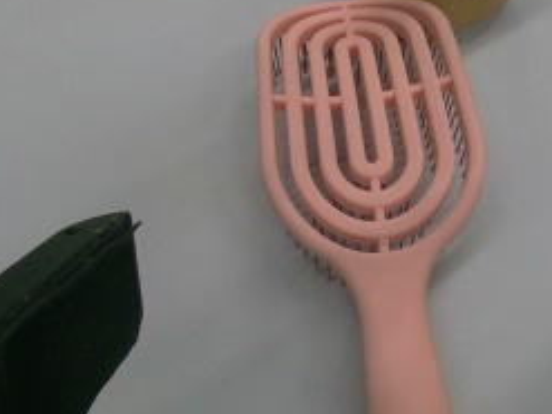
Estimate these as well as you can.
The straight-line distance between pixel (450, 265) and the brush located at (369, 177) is 5 centimeters.
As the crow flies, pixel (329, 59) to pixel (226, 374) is 12 centimeters.
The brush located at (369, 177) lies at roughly 15 centimeters from the camera.
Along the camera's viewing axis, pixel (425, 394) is 13 centimeters out.
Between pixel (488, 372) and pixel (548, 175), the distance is 8 centimeters.
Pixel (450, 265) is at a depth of 17 centimeters.
